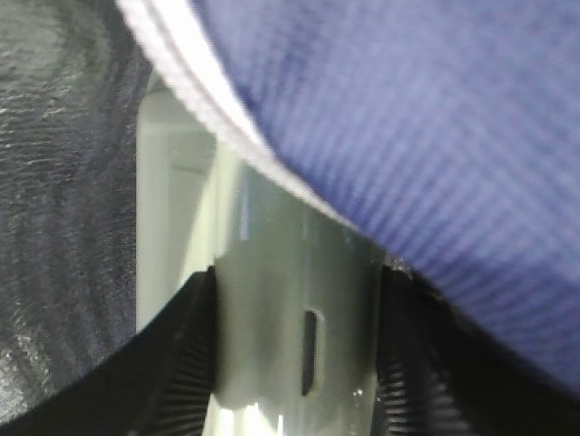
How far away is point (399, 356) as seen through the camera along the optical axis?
9.5 cm

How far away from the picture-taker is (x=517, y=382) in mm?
72

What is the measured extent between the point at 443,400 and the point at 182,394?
42mm

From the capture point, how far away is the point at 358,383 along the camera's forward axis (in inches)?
4.07

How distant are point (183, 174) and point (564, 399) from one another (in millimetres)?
102

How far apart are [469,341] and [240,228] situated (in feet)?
0.162

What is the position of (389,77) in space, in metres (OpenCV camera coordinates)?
(0.015, -0.021, 0.071)

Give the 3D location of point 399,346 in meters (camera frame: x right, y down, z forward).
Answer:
(0.021, 0.025, 0.095)

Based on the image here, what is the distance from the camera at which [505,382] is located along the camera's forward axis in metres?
0.072

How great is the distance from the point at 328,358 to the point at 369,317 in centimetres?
1.3

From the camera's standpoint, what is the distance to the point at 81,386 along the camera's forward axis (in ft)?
0.238

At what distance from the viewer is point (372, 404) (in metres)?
0.109

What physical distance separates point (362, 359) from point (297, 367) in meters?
0.014

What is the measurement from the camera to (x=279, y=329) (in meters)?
0.100

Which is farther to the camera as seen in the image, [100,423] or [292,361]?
[292,361]

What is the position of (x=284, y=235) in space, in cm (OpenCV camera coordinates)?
(-0.1, 0.4, 9.7)

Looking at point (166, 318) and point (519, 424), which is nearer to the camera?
point (519, 424)

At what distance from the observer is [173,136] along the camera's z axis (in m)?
0.135

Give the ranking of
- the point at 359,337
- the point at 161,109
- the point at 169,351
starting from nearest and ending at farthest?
1. the point at 169,351
2. the point at 359,337
3. the point at 161,109

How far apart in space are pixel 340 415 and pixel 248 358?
2.2 centimetres

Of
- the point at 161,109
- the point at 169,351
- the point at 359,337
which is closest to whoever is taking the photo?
the point at 169,351

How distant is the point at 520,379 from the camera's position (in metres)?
0.073
